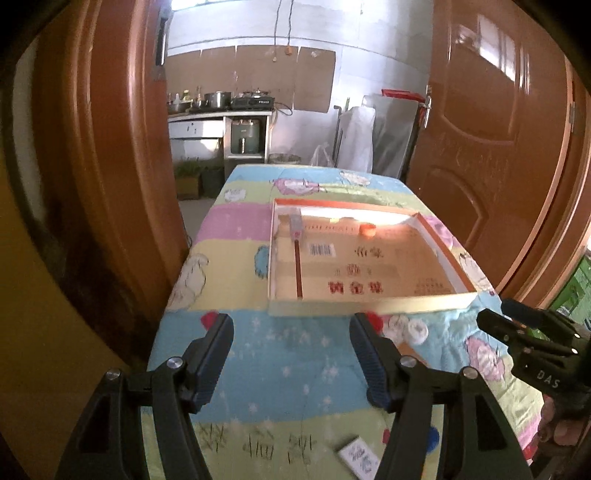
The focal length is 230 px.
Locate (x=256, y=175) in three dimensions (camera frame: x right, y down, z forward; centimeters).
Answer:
(-9.8, -22.1, 57.2)

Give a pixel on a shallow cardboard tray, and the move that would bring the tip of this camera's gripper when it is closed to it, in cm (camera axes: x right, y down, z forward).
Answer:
(369, 305), offset (8.6, 1.8, 10.8)

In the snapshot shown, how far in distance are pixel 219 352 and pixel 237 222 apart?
0.316 meters

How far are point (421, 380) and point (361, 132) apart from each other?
1.551 metres

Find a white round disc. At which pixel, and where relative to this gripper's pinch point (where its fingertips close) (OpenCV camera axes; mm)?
(416, 331), offset (143, 50, 94)

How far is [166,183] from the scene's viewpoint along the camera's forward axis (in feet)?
0.763

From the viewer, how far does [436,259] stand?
344 millimetres

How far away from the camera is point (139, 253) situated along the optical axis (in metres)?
0.198

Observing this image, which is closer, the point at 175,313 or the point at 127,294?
the point at 127,294

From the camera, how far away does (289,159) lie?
186.1 cm

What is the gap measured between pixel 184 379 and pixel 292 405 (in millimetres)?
140

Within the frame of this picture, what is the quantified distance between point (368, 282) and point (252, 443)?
0.780 feet

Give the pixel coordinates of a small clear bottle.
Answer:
(297, 225)

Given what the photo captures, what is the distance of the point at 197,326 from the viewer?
0.725 feet

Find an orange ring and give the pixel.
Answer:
(367, 230)

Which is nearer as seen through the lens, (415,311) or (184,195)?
(415,311)

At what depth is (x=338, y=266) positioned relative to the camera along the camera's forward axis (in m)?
0.309

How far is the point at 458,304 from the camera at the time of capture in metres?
0.256

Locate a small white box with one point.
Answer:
[358,454]

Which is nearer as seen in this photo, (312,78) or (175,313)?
(175,313)

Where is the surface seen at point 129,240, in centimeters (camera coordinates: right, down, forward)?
(-16.0, -1.7, 18.1)

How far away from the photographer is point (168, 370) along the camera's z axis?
66 millimetres
